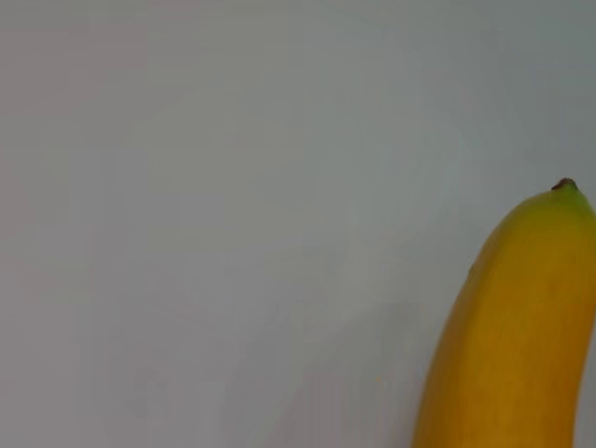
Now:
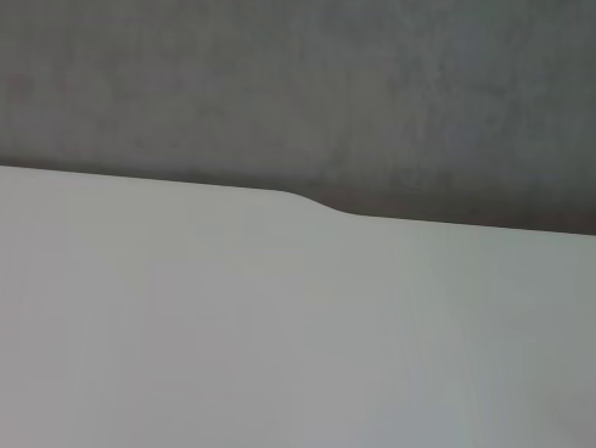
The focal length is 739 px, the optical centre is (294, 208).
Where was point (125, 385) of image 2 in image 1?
[61, 154]
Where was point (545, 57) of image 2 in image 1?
out of view
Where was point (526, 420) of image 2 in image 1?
[522, 160]
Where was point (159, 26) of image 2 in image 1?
out of view
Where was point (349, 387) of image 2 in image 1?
[321, 140]
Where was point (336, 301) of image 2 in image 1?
[303, 48]
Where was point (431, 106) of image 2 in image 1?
out of view
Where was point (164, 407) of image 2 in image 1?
[108, 175]
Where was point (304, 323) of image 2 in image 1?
[267, 75]
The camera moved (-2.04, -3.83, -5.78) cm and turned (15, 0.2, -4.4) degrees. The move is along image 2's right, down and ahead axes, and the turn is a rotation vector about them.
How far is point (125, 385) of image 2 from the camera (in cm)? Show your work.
Same point in image 1: (61, 154)
Lens distortion: small
With the camera's turn undone = (61, 154) rotated by (-15, -0.2, 4.4) degrees = (53, 331)
Parallax in x = 53 - 125 = -72 px
Pixels from centre = 53 - 294 = -241 px
Depth = (focal length * move right - pixels from centre * move ahead) / parallax = (739 * (-2.04) - (-241) * (-5.78)) / (-72) = (-1507.56 - 1392.98) / (-72) = -2900.54 / (-72) = 40.3 cm
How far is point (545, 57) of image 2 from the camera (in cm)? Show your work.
Same point in image 1: out of view, so can't triangulate
Estimated depth ~ 51.7 cm
